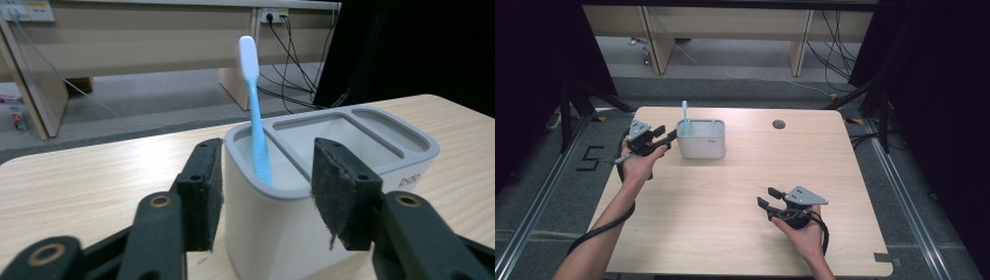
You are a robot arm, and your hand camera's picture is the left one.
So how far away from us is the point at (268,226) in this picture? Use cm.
14.1 centimeters.
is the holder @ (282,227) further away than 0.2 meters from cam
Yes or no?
no
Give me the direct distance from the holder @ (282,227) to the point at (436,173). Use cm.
I get 30.5 centimeters.
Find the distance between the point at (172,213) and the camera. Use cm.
It's roughly 6.2 centimeters from the lens.
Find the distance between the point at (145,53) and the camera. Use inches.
Roughly 53.0 inches from the viewpoint.
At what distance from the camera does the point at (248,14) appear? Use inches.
I'd estimate 56.7 inches.
